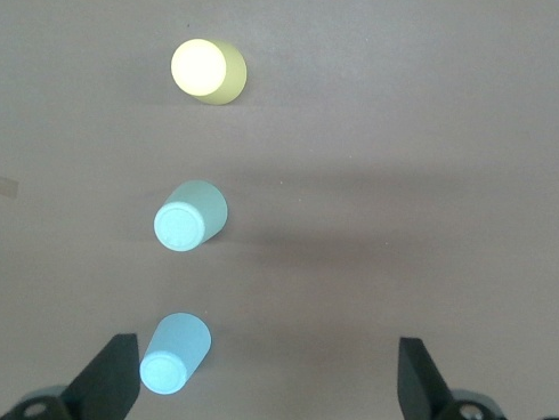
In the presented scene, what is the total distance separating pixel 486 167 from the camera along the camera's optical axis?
0.526 meters

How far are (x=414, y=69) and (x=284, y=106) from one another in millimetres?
161

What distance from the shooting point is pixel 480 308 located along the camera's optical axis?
1.865 feet

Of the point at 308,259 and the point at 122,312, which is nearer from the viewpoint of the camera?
the point at 308,259

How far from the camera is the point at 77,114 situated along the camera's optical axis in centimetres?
55.0

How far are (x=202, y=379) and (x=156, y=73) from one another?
0.410 meters

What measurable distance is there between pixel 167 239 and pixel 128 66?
21.7cm

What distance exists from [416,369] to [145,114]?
19.37 inches

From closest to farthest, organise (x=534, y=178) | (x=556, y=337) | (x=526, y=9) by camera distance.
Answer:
(x=526, y=9), (x=534, y=178), (x=556, y=337)

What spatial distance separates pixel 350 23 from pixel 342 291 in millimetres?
332

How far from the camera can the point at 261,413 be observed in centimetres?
62.9

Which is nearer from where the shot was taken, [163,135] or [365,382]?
[163,135]

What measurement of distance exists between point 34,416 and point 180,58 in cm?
39.5

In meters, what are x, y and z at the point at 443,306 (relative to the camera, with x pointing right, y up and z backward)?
(0.214, -0.126, -0.572)

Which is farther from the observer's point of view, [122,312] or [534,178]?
[122,312]

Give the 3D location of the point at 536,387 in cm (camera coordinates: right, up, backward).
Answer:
(34.8, -24.0, -58.9)

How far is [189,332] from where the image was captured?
572 millimetres

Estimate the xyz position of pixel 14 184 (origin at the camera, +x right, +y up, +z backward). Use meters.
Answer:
(-0.339, 0.033, -0.577)

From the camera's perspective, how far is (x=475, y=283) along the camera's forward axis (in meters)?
0.561

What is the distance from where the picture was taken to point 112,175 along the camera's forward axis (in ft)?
1.854

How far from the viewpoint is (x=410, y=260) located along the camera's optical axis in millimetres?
561

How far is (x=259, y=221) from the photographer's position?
1.852 ft

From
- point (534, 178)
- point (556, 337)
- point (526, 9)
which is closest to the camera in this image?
point (526, 9)
